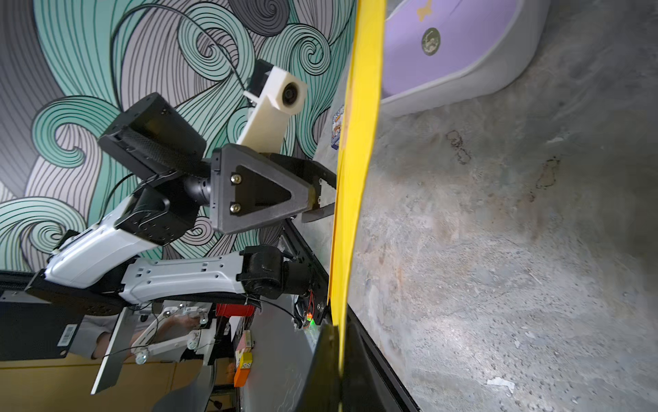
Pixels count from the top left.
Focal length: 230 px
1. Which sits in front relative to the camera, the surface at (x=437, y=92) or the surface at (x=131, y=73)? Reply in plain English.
Looking at the surface at (x=437, y=92) and the surface at (x=131, y=73), the camera sits closer to the surface at (x=437, y=92).
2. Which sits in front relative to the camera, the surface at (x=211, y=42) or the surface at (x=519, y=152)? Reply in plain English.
Looking at the surface at (x=211, y=42) and the surface at (x=519, y=152), the camera sits closer to the surface at (x=519, y=152).
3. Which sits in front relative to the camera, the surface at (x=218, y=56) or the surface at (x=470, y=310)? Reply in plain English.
Looking at the surface at (x=218, y=56) and the surface at (x=470, y=310), the camera sits closer to the surface at (x=470, y=310).
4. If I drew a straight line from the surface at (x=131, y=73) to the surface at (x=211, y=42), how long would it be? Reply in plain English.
The surface at (x=131, y=73) and the surface at (x=211, y=42) are 7.4 inches apart.
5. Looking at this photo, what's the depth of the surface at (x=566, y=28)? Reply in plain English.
Along the camera's viewing axis, the surface at (x=566, y=28) is 8.2 inches out.
